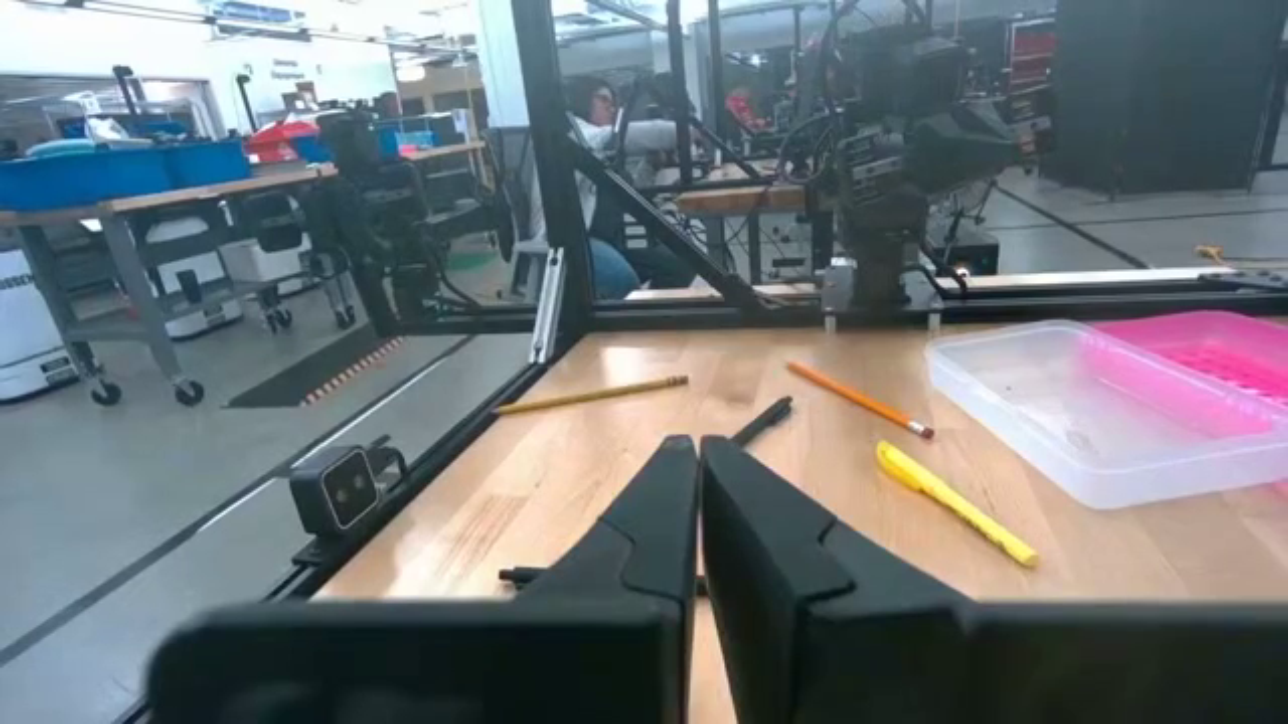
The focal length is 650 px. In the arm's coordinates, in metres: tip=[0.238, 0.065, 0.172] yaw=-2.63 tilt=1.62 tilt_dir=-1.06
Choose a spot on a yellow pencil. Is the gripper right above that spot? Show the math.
Yellow pencil: at (900, 465)
Spot straight below the gripper: below the picture
Gap right in the picture: about 0.140 m
Gap up in the picture: about 0.293 m
Picture right, in the arm's axes = (cos(yaw), sin(yaw)) = (cos(-2.63), sin(-2.63)) = (-0.872, -0.490)
Picture up, in the arm's axes = (-sin(yaw), cos(yaw)) = (0.490, -0.872)
Move = gap right * picture right + gap up * picture up = 0.140 * (-0.872, -0.490) + 0.293 * (0.490, -0.872) = (0.021, -0.324) m
Goal = tip + move = (0.238, 0.065) + (0.021, -0.324) = (0.259, -0.259) m
Length of the move = sqrt(0.021^2 + (-0.324)^2) = 0.325 m
Lined up (within 0.02 m)? 0.325 >= 0.02, so no
